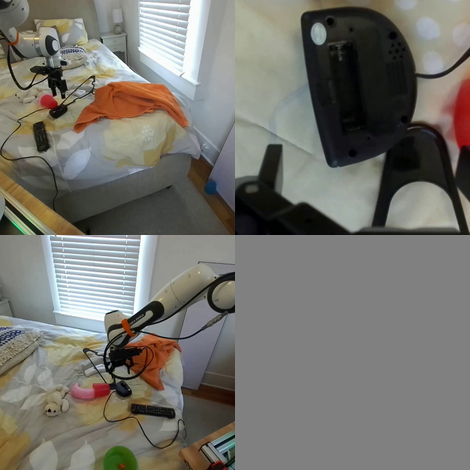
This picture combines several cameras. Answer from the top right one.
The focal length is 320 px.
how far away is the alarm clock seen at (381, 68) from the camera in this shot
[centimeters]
20.5
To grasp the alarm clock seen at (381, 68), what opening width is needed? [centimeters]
6.9
